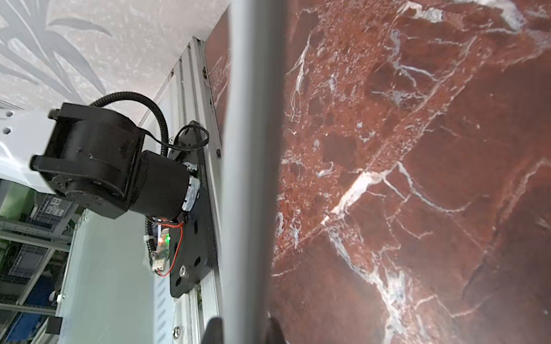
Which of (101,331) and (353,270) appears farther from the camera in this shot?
(101,331)

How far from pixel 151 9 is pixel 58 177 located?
37.0 cm

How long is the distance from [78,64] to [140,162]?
0.37 m

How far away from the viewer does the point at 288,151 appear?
0.28 m

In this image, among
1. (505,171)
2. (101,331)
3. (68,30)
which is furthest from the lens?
(68,30)

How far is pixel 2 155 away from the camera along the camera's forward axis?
0.27 metres

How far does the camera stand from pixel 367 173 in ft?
0.72

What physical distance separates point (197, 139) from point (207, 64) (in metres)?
0.14

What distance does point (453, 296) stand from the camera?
6.58 inches

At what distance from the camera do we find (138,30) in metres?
0.55

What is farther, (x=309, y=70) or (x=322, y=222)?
(x=309, y=70)

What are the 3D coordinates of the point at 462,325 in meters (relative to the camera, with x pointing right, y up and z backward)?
(0.079, -0.060, -0.162)

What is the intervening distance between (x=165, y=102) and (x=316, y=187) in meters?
0.43

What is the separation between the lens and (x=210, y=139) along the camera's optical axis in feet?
1.32

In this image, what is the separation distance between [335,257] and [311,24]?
20.2cm

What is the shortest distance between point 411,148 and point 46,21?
0.59m

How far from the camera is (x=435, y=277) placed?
0.17 m

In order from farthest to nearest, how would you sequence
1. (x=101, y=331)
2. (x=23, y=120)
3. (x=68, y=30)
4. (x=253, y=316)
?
(x=68, y=30), (x=101, y=331), (x=23, y=120), (x=253, y=316)

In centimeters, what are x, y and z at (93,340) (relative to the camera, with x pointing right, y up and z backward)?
(-26.2, -22.3, -48.3)

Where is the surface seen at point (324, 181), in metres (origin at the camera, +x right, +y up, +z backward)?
(0.033, -0.005, -0.245)

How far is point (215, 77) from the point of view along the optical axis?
45.1 centimetres

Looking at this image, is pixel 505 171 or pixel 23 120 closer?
pixel 505 171

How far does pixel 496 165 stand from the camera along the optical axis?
0.17 metres
